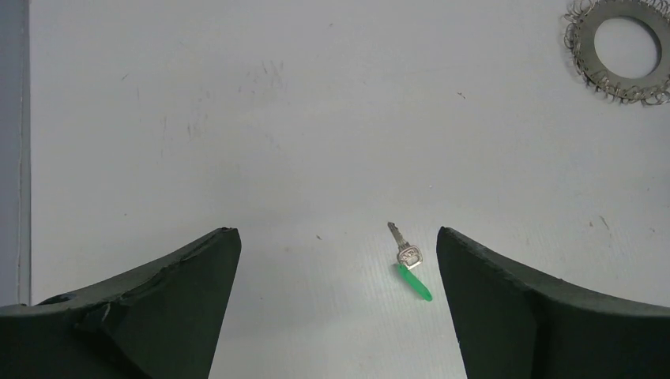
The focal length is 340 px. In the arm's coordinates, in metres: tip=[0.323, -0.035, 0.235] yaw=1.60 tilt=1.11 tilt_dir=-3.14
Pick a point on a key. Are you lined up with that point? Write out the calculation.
Key: pixel (410, 258)
Going straight down, the gripper lands at: (328, 257)
Error right in the image ≈ 0.087 m
Error up in the image ≈ -0.001 m
Image right, in the arm's axes = (cos(yaw), sin(yaw)) = (cos(1.60), sin(1.60)) = (-0.029, 1.000)
Image up, in the arm's axes = (-sin(yaw), cos(yaw)) = (-1.000, -0.029)
Move = error right × image right + error up × image up = 0.087 × (-0.029, 1.000) + (-0.001) × (-1.000, -0.029) = (-0.002, 0.087) m
Target = tip + move = (0.323, -0.035) + (-0.002, 0.087) = (0.321, 0.052) m
Distance to move = √((-0.002)² + 0.087²) = 0.087 m
Lined up (within 0.02 m)? 0.087 ≥ 0.02, so no
